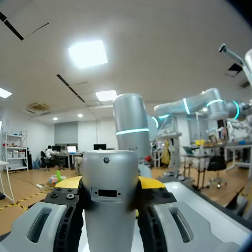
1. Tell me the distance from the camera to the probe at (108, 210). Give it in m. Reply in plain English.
From where the picture was taken, the probe at (108, 210) is about 0.07 metres away.
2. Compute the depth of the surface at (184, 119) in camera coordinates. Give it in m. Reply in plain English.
The distance from the camera to the surface at (184, 119) comes out to 4.57 metres.
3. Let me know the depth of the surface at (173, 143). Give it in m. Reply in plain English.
The scene depth at the surface at (173, 143) is 2.18 metres.
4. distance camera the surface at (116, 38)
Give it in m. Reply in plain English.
The surface at (116, 38) appears at a camera distance of 1.39 metres.
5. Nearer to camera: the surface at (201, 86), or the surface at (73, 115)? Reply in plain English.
Out of the surface at (201, 86) and the surface at (73, 115), closest to the camera is the surface at (201, 86).
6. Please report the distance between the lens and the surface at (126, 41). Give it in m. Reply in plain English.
From where the picture was taken, the surface at (126, 41) is about 1.49 metres away.
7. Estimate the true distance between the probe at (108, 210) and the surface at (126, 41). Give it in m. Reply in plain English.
The actual distance between the probe at (108, 210) and the surface at (126, 41) is close to 2.06 metres.
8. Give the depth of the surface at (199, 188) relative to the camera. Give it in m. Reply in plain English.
Relative to the camera, the surface at (199, 188) sits at a depth of 1.65 metres.
